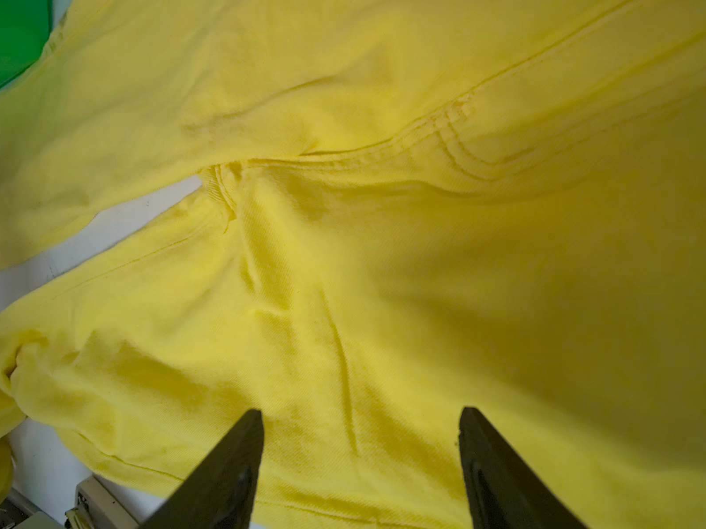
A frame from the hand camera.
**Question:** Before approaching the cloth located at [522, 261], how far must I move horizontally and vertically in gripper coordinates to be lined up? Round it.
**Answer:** 7 centimetres right, 3 centimetres up

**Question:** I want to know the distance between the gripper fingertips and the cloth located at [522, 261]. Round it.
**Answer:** About 9 centimetres

